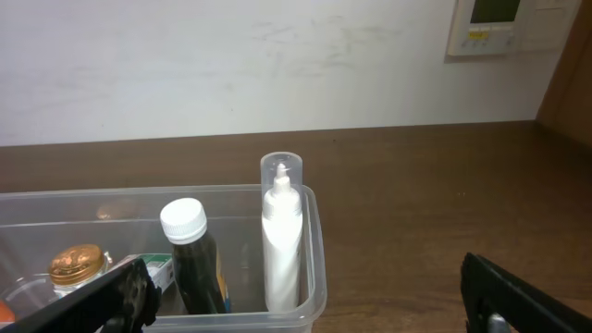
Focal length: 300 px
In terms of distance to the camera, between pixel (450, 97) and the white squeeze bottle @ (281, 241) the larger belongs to pixel (450, 97).
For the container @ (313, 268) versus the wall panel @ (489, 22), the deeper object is the wall panel.
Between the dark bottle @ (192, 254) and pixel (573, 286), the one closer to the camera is the dark bottle @ (192, 254).
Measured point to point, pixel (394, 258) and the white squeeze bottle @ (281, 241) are 16.7 cm apart.
